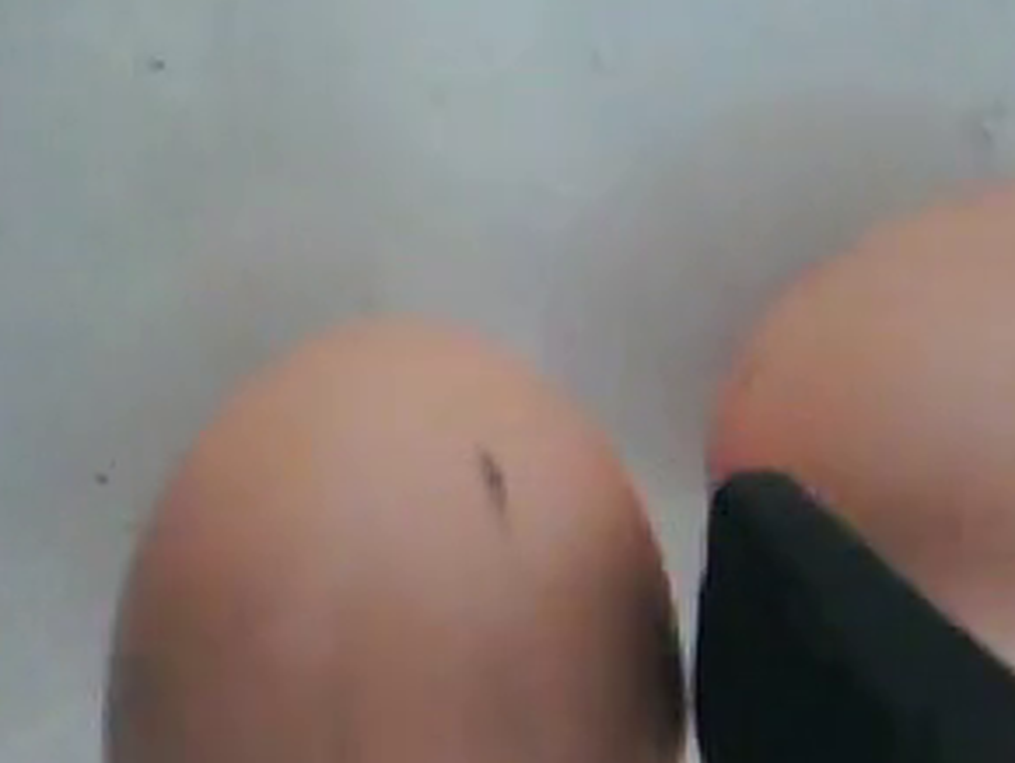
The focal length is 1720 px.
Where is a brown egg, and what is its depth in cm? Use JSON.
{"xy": [393, 740], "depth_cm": 10.4}
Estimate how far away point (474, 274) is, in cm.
14.8
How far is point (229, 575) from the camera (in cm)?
11.1
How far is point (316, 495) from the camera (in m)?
0.112
